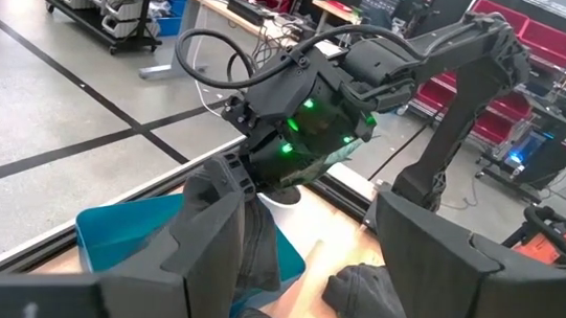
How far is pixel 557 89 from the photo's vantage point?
139.99 inches

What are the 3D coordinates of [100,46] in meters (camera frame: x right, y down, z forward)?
(-1.601, -0.989, 2.923)

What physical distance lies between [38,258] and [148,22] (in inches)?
126.43

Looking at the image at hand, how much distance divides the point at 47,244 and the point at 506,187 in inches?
167.18

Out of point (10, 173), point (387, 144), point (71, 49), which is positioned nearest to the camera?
point (10, 173)

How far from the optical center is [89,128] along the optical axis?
204.1cm

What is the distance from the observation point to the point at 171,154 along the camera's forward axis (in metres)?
2.136

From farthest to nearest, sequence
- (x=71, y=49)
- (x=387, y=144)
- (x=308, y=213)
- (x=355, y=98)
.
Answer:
(x=387, y=144), (x=71, y=49), (x=308, y=213), (x=355, y=98)

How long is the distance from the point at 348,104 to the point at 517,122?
162.95 inches

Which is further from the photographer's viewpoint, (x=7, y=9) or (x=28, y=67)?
(x=7, y=9)

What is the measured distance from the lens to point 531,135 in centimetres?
349.9

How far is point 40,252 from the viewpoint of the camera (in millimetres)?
416

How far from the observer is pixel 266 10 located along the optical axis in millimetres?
2298

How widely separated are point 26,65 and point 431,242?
2.961 meters

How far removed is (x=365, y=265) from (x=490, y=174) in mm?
3766

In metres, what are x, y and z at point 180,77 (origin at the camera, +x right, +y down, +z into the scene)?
(-0.921, -0.729, 3.014)

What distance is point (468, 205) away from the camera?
302.3 cm

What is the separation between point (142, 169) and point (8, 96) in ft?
3.140

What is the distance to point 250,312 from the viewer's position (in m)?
0.406

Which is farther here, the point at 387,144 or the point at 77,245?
the point at 387,144

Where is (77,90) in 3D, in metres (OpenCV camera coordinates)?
(-1.415, -0.473, 2.299)

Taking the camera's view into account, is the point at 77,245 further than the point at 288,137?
Yes

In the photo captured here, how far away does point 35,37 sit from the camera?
8.673ft
